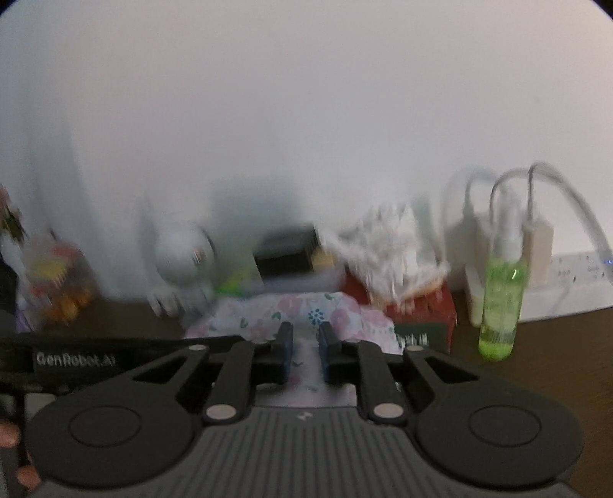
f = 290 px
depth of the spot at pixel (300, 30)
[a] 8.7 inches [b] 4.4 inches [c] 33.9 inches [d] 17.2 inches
[a]

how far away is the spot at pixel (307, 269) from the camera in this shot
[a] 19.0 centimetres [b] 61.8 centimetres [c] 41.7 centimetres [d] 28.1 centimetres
[d]

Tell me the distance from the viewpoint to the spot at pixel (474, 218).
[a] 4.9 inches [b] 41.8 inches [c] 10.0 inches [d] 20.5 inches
[c]

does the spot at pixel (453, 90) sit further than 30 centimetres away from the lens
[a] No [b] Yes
[a]

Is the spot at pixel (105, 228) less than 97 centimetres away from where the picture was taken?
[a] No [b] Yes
[b]

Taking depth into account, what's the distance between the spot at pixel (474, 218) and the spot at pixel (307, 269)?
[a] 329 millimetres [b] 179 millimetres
[b]

